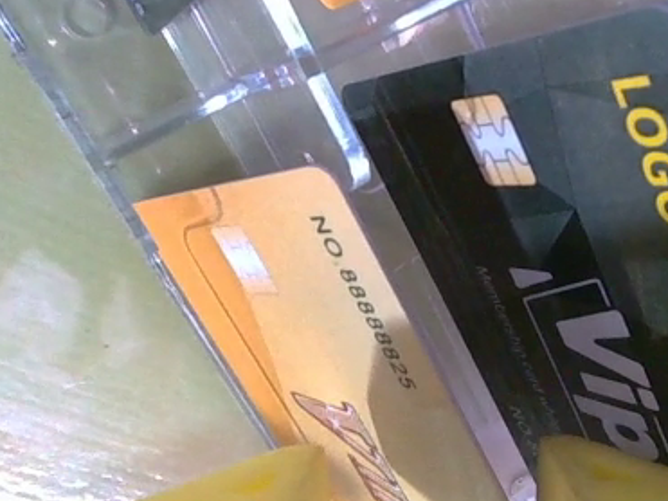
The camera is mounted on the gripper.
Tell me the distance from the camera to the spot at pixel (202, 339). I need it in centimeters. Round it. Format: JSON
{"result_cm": 12}

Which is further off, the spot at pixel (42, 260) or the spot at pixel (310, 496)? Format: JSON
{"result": "spot at pixel (42, 260)"}

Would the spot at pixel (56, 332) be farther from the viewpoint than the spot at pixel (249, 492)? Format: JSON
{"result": true}

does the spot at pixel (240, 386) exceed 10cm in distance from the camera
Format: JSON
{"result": true}

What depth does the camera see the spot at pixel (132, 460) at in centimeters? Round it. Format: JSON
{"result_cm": 13}

